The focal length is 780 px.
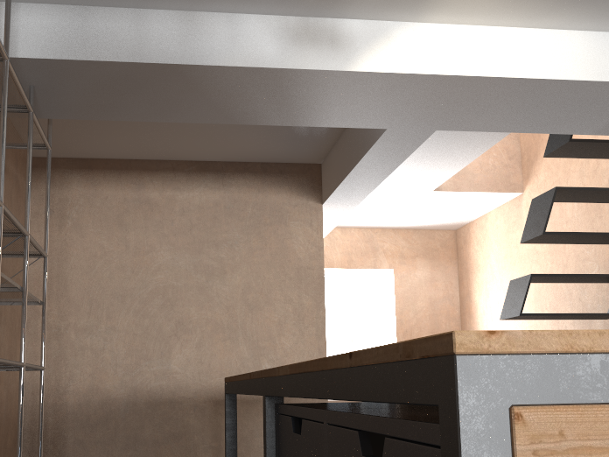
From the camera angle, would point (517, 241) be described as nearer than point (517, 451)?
No

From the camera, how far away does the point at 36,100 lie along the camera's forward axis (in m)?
3.68

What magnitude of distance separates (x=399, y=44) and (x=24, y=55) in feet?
5.32

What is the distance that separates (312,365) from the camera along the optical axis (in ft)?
5.05

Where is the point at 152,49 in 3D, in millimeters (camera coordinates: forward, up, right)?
(3322, 762, -648)

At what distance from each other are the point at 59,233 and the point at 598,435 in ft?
17.0

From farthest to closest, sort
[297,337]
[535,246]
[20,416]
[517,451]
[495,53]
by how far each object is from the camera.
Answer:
1. [535,246]
2. [297,337]
3. [495,53]
4. [20,416]
5. [517,451]

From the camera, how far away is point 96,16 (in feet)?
10.9

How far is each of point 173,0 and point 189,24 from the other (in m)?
0.13

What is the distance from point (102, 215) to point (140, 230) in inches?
11.5

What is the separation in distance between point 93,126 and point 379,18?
2293mm

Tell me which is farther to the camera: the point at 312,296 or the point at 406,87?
the point at 312,296

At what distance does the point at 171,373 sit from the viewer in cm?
549

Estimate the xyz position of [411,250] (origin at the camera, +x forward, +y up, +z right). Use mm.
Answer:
(8526, -246, 1168)

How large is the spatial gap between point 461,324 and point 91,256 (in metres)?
4.44

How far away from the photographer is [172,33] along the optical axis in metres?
3.35

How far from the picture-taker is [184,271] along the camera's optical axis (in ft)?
18.5

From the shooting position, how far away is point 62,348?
539cm

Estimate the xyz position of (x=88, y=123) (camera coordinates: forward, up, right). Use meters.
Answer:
(4.97, 0.67, -1.39)

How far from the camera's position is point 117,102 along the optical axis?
3747mm

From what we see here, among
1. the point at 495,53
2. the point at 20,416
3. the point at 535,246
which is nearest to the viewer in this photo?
the point at 20,416

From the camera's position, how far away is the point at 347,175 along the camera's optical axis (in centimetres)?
514
